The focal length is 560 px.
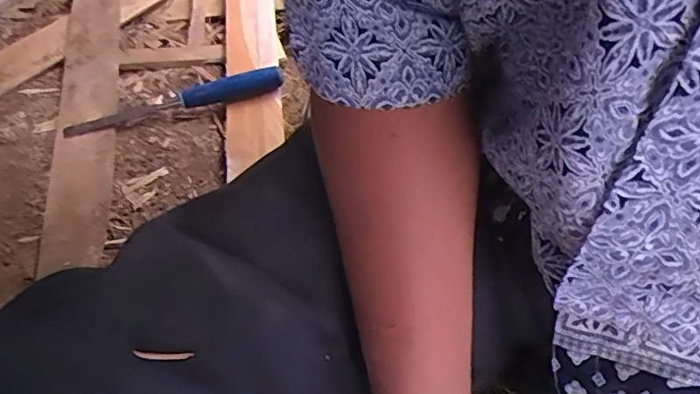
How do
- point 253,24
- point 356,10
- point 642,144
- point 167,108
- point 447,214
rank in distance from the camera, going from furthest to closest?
point 253,24 > point 167,108 > point 447,214 > point 356,10 > point 642,144

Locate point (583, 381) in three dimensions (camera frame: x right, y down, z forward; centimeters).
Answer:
(12.1, 9.6, 29.4)

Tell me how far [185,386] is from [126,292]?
0.06 m

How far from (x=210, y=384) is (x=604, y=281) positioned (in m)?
0.19

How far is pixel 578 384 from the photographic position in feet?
0.97

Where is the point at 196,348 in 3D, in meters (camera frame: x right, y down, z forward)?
(-0.075, 0.074, 0.276)

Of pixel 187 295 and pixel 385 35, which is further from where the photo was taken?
pixel 187 295

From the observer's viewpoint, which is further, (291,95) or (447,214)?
(291,95)

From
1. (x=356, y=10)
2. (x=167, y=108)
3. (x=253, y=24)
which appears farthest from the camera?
(x=253, y=24)

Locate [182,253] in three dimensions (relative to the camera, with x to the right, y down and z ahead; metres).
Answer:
(-0.088, 0.030, 0.298)

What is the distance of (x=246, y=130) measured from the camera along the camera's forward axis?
0.58 meters

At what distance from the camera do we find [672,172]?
199 millimetres

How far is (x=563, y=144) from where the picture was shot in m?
0.21

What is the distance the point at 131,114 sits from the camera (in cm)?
61.2

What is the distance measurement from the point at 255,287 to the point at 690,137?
0.20 meters

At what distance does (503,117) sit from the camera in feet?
0.96

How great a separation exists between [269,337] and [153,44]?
0.52 m

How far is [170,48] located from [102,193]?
0.22m

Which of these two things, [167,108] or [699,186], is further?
[167,108]

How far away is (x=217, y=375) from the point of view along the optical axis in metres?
0.28

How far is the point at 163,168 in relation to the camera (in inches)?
22.55

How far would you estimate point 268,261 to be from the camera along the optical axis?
0.985ft

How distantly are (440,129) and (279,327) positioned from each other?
0.13m
